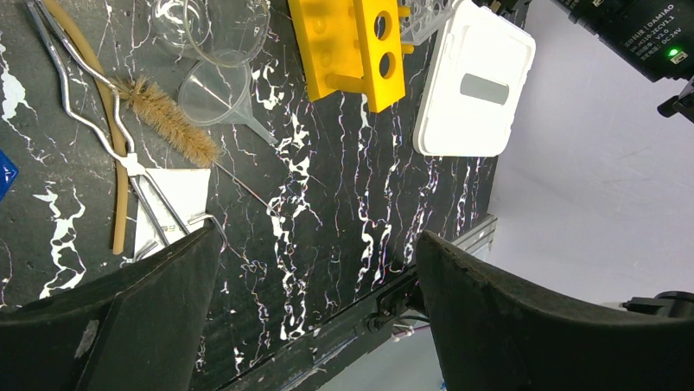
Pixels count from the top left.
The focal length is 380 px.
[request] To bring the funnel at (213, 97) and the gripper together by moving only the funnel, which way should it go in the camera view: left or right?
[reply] Right.
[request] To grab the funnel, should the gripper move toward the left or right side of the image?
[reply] Left.
